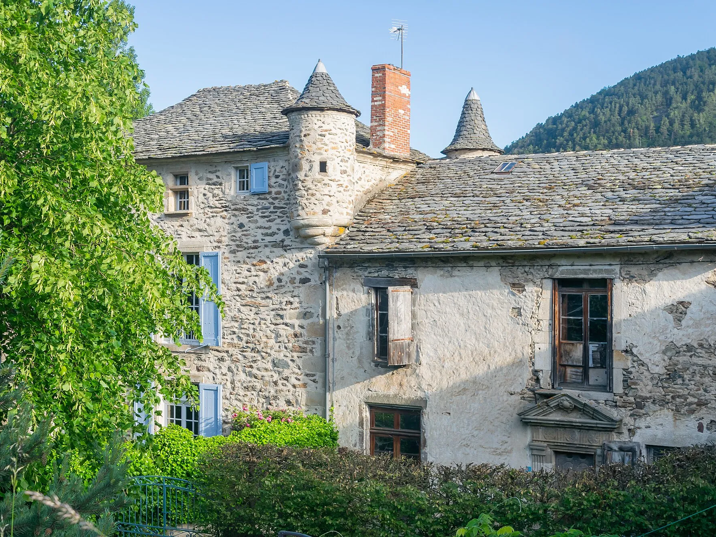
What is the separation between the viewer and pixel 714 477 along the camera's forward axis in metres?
8.97

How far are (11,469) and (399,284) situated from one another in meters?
9.57

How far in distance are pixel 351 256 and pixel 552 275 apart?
12.1 ft

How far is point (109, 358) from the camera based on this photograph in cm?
878

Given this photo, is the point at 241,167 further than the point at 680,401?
Yes

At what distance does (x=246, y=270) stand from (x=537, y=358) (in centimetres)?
615

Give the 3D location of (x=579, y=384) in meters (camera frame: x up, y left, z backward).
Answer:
(-1.93, -3.69, -12.58)

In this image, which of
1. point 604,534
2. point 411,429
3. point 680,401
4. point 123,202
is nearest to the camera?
point 604,534

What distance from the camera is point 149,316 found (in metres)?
9.60

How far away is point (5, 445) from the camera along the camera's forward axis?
515 centimetres

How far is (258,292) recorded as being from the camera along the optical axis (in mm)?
15284

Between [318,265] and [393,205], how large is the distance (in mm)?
2101

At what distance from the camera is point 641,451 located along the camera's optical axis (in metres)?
11.9

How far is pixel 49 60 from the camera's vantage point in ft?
30.3

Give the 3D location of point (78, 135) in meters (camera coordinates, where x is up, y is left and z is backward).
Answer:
(1.55, 3.26, -8.70)

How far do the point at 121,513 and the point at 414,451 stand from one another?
530 cm

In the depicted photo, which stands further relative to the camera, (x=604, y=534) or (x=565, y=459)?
(x=565, y=459)

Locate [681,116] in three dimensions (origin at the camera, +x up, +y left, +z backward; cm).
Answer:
(769, -1630, -3826)

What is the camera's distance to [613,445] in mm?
12011

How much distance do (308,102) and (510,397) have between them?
22.0ft

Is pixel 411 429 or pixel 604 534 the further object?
pixel 411 429

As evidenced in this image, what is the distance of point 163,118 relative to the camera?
18.4 m

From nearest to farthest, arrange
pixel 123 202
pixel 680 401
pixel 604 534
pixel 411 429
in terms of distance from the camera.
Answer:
pixel 604 534 → pixel 123 202 → pixel 680 401 → pixel 411 429
